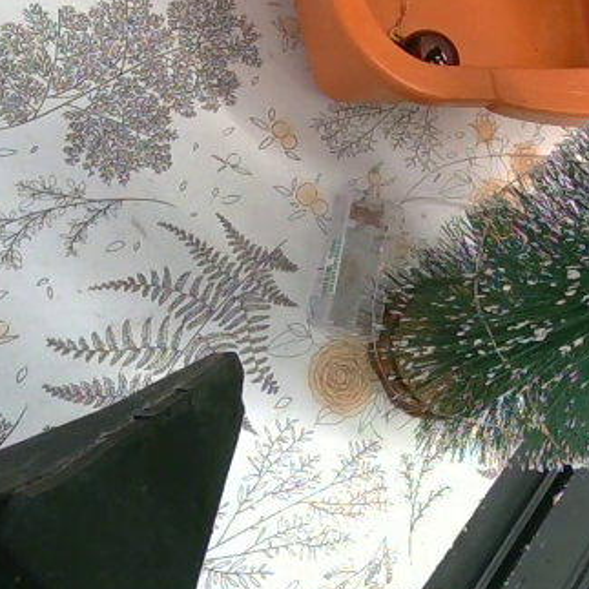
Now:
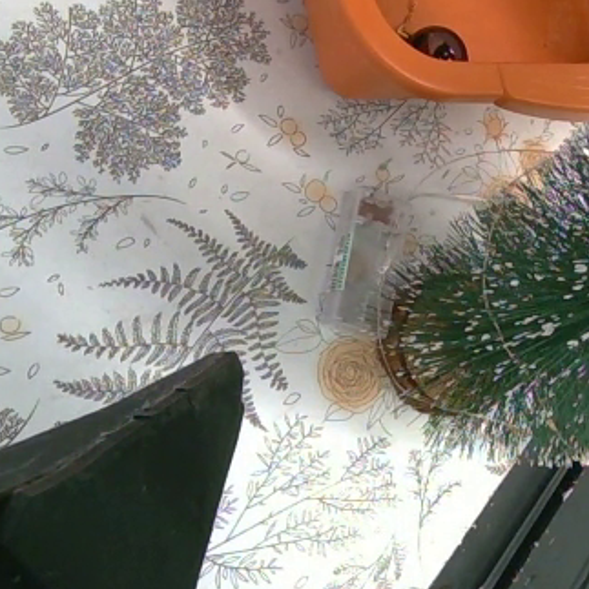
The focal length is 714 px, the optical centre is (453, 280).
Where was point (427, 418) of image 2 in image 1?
[418, 422]
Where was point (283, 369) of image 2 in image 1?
[274, 373]
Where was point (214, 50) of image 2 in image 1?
[205, 52]
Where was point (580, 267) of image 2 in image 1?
[573, 272]
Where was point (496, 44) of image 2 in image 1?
[488, 48]
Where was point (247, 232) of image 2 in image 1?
[238, 235]
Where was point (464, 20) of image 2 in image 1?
[455, 24]
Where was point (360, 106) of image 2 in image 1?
[351, 110]
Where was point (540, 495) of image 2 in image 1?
[531, 498]
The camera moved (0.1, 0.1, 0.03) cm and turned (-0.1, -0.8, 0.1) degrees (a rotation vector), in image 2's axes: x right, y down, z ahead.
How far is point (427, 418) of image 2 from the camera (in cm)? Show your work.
In image 1: (418, 422)
Lens distortion: small
With the camera's turn undone = (418, 422) rotated by (0.1, 0.8, -0.1) degrees = (428, 421)
Disparity in y = 421 − 418 = 3 px, too small to triangulate
Depth ≈ 39.7 cm
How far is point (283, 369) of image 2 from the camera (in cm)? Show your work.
In image 1: (274, 373)
Lens distortion: small
With the camera's turn undone = (274, 373) rotated by (0.1, 0.8, -0.1) degrees = (285, 372)
Disparity in y = 372 − 369 = 3 px, too small to triangulate
Depth ≈ 35.8 cm
